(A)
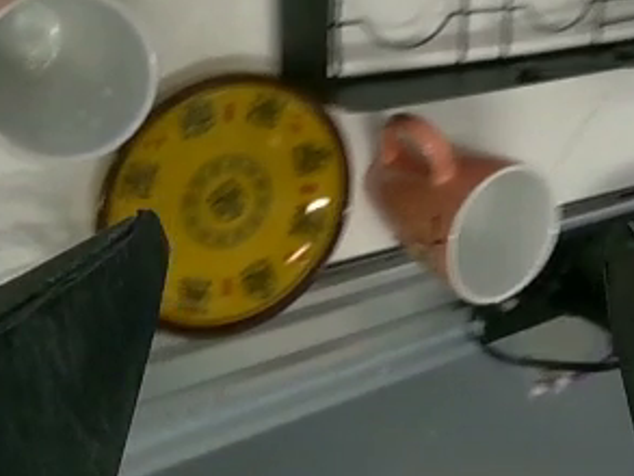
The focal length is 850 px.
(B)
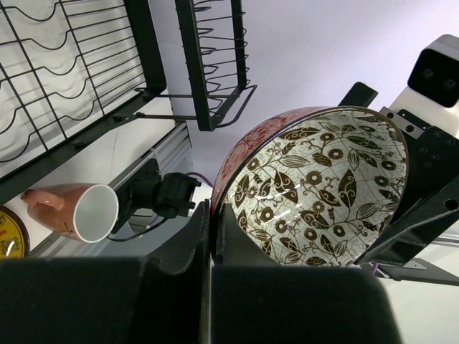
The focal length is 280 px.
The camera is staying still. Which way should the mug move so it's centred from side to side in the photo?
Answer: right
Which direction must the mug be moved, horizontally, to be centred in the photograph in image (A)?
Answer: left
